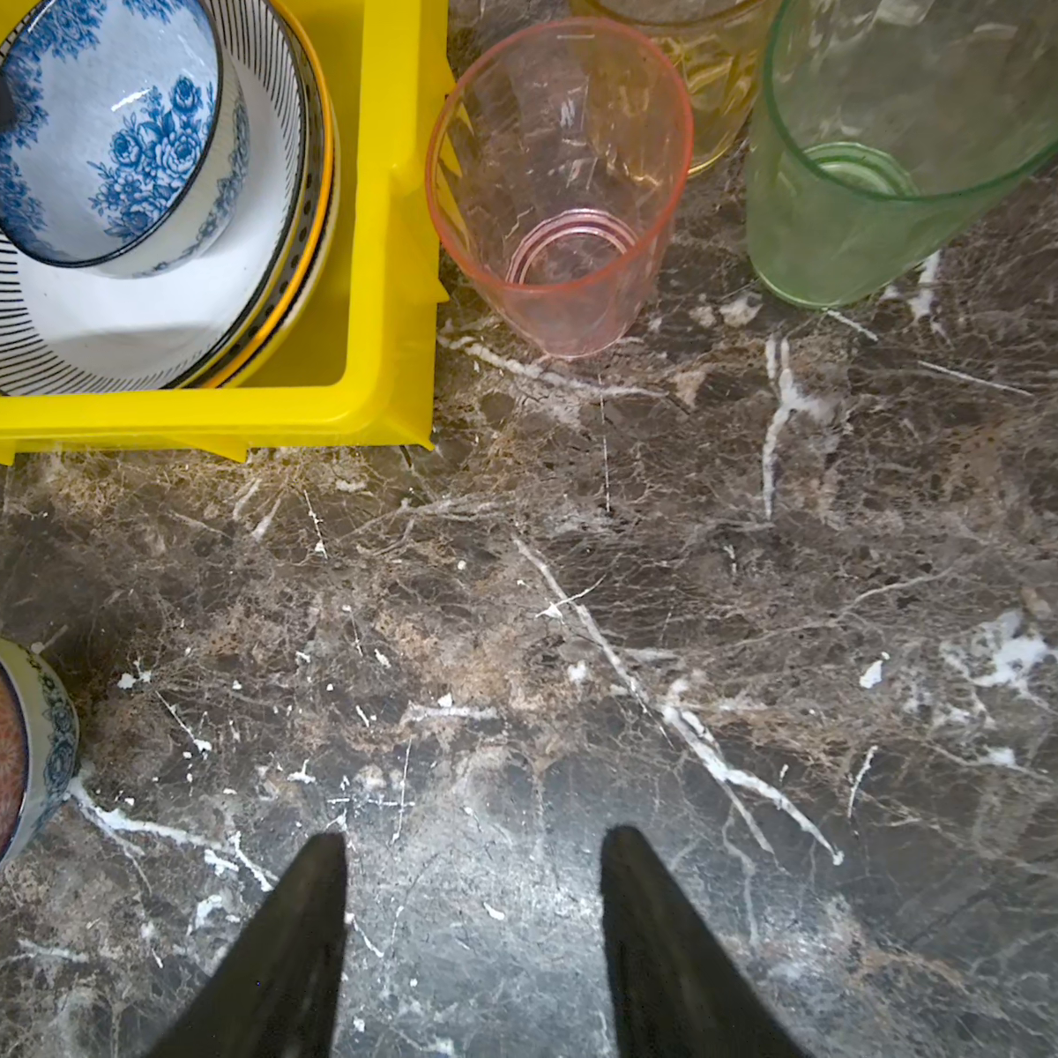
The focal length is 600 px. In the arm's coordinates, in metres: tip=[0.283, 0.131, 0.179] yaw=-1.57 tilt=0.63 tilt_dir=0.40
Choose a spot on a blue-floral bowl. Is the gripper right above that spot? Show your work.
Blue-floral bowl: pixel (114, 174)
Going straight down, the gripper lands at: (574, 693)
Gap right in the picture: about -0.198 m
Gap up in the picture: about 0.218 m
Picture right, in the arm's axes = (cos(yaw), sin(yaw)) = (cos(-1.57), sin(-1.57)) = (0.001, -1.000)
Picture up, in the arm's axes = (-sin(yaw), cos(yaw)) = (1.000, 0.001)
Move = gap right * picture right + gap up * picture up = -0.198 * (0.001, -1.000) + 0.218 * (1.000, 0.001) = (0.218, 0.198) m
Target = tip + move = (0.283, 0.131) + (0.218, 0.198) = (0.501, 0.329) m
Distance to move = sqrt(0.218^2 + 0.198^2) = 0.294 m
Lined up (within 0.02 m)? 0.294 >= 0.02, so no
